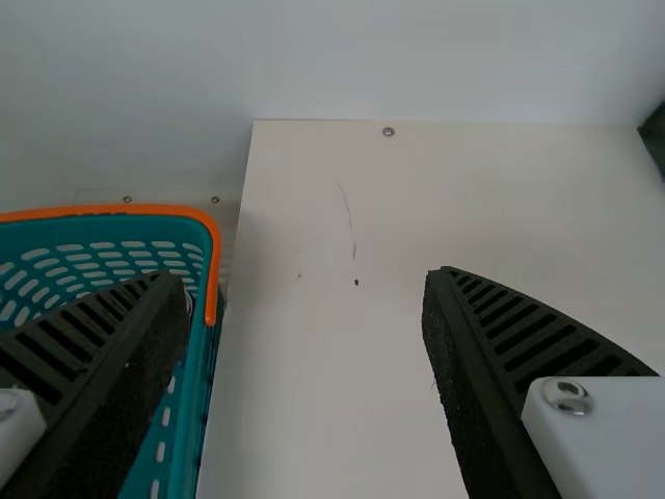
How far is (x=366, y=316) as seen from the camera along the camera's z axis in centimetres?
38.8

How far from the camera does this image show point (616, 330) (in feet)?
1.245

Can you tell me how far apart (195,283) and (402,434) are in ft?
0.954

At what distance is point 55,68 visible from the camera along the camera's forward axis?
456mm

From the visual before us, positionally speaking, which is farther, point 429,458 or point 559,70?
point 559,70

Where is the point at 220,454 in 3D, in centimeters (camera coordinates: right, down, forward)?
(-9.2, 17.4, 33.1)

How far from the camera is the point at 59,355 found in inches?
3.15

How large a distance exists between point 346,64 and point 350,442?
14.91 inches

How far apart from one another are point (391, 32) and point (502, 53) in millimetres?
123

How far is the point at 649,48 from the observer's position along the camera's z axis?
0.420 metres

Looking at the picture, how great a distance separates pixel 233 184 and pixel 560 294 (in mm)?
460

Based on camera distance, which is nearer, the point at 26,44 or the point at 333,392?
the point at 333,392

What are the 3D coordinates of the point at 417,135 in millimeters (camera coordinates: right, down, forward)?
(105, -133, 500)

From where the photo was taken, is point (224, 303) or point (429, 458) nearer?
point (429, 458)

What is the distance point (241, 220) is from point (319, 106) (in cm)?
17.4

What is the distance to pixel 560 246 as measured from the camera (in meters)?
0.423

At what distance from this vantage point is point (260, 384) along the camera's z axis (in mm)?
358

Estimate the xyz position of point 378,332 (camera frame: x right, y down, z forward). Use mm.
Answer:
(43, 83, 381)

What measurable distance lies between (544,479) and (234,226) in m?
0.565

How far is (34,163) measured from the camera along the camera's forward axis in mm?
560

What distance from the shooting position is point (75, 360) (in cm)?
8.0

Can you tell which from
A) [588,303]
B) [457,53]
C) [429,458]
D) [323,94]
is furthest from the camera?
[323,94]

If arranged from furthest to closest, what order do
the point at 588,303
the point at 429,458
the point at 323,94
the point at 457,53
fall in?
the point at 323,94, the point at 457,53, the point at 588,303, the point at 429,458
